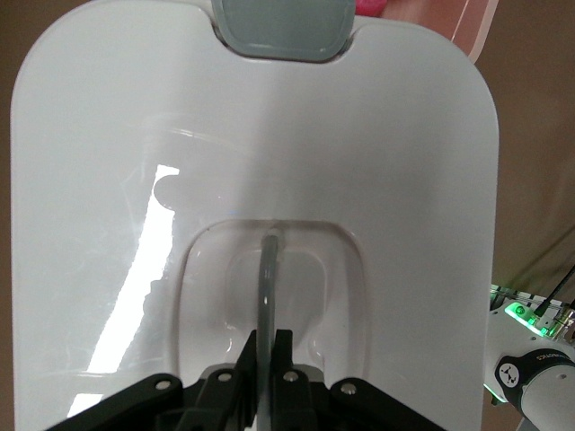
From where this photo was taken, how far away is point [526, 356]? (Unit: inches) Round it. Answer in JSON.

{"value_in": 22}

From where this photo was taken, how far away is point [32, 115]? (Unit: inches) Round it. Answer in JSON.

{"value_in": 6}

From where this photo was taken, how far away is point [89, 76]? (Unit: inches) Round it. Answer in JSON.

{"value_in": 6}

